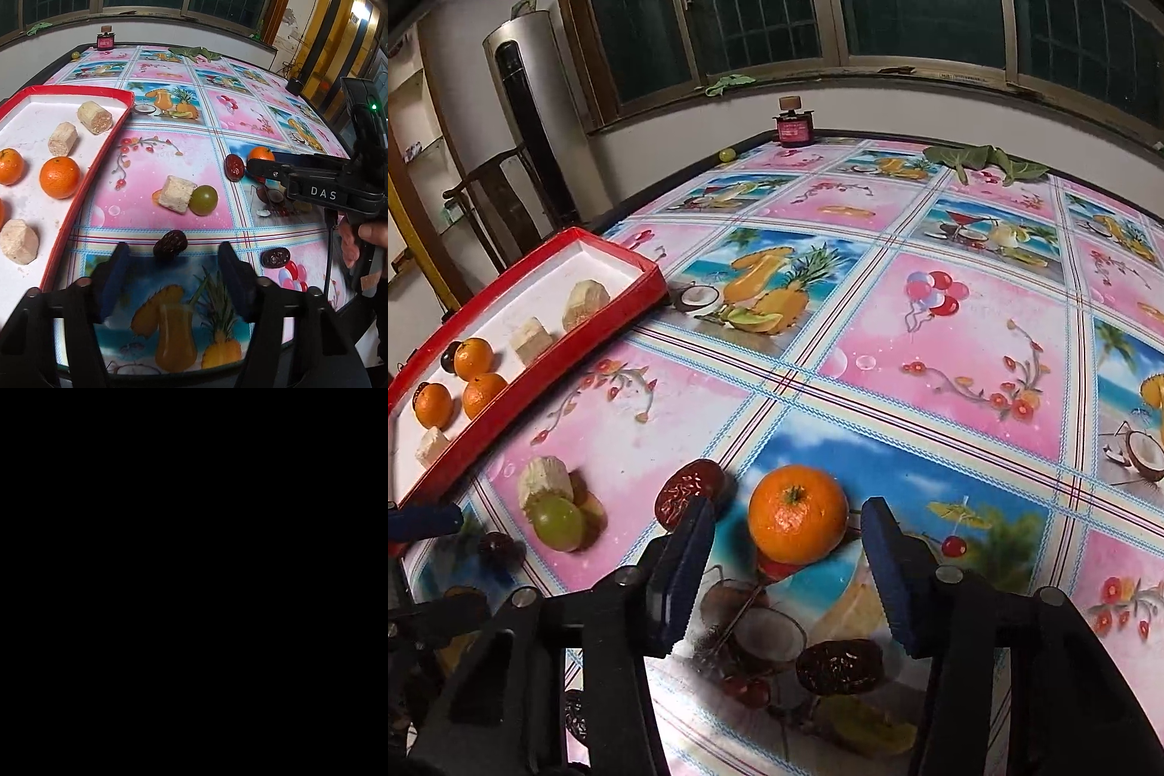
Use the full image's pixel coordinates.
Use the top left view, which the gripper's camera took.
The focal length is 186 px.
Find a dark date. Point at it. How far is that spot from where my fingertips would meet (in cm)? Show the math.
Where the fingertips would meet: at (173, 245), depth ≈ 13.1 cm
Dark date: at (170, 248), depth ≈ 12.7 cm
Forward = object depth − fingertip depth = 12.7 − 13.1 = -0.4 cm
Right of the fingertips ≈ -0.2 cm
Down from the fingertips ≈ 0.1 cm
Straight-line distance = √(forward² + right² + down²) = √((-0.4)² + (-0.2)² + 0.1²) = 0.5 cm
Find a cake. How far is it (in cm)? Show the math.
Location: (178, 194)
Opposite edges: (169, 209), (183, 178)
Size in the image = √((183 − 169)² + (209 − 178)²) = 34 px
Real size ≈ 2.7 cm
Distance = focal length × real size ÷ size in the image = 186 × 2.7 ÷ 34 = 14.8 cm
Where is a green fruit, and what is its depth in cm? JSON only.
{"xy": [203, 200], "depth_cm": 14.5}
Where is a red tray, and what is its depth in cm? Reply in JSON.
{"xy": [44, 221], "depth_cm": 12.7}
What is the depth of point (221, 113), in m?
0.269
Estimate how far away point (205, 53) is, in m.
0.465
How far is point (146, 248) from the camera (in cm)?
13.8
